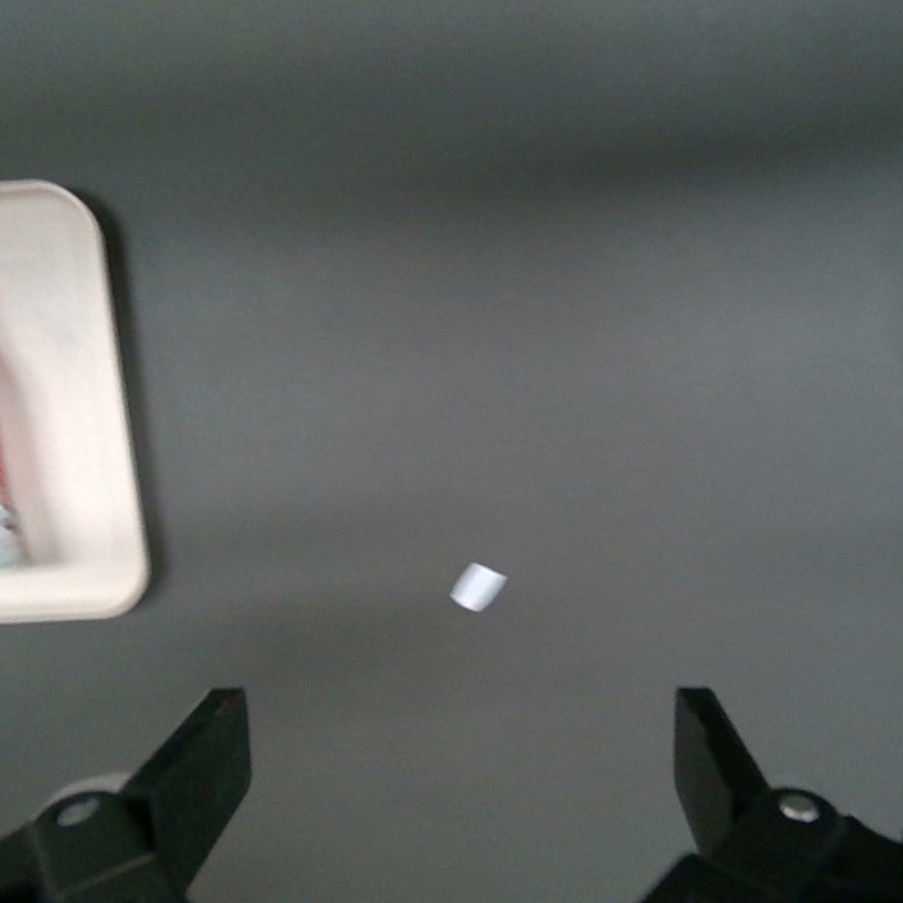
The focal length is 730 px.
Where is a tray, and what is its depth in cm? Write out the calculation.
Location: (12, 258)
Edges: (0, 182), (20, 620)
Size in the image = √((20 - 0)² + (620 - 182)²) = 438 px
Actual size ≈ 27.5 cm
Distance = focal length · actual size / size in the image = 730 · 27.5 / 438 = 45.8 cm
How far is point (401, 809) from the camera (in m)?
0.48
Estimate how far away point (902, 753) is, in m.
0.48
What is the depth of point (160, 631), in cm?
47.0
